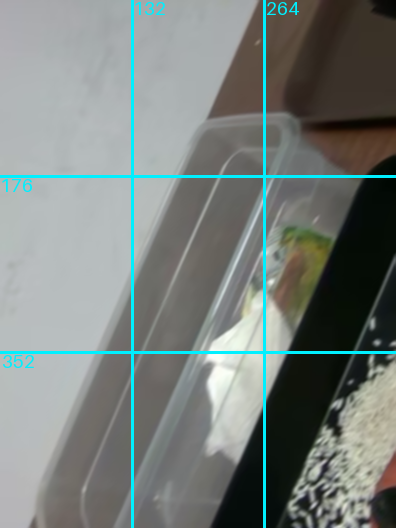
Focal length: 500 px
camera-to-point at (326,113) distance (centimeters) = 40.7
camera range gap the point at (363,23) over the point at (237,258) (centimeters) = 13.1
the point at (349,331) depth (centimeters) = 29.9
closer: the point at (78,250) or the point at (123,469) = point at (123,469)
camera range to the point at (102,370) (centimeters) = 39.7
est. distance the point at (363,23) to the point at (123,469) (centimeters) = 42.6
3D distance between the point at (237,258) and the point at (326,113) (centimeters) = 19.6
